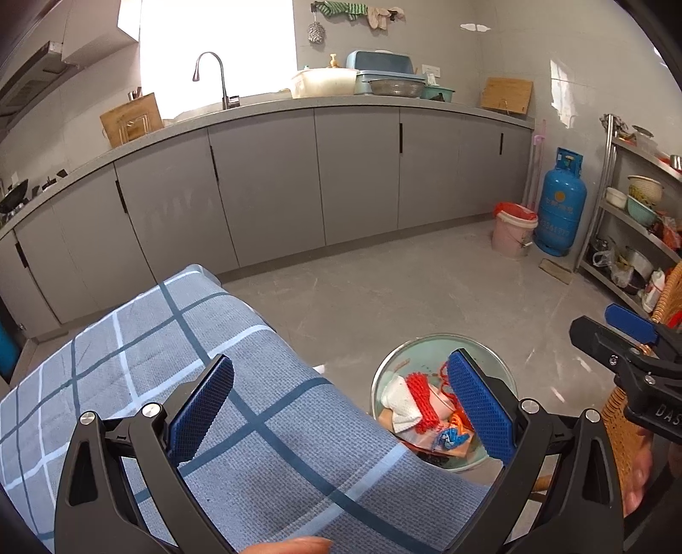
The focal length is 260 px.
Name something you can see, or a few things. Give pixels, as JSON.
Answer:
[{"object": "metal shelf rack", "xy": [631, 221]}]

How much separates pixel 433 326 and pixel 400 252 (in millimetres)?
518

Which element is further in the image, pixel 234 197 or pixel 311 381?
pixel 234 197

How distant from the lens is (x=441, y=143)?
1161mm

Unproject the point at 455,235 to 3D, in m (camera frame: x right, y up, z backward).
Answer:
(0.716, 0.271, -1.480)

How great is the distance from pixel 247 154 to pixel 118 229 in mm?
654

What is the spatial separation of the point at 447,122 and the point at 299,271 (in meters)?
1.083

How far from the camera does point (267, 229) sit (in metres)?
1.122

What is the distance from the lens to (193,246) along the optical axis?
1023mm

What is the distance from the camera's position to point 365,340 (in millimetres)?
908

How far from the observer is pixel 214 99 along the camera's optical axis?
108.3 centimetres

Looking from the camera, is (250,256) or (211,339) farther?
(250,256)

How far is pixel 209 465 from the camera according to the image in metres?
0.166

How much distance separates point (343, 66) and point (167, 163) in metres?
1.142

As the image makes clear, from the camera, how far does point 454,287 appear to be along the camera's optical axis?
1.095m

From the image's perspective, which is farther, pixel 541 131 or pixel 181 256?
pixel 541 131

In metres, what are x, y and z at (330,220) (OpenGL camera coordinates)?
(-0.036, 0.272, -1.205)

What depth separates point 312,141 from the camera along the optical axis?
96.7 centimetres
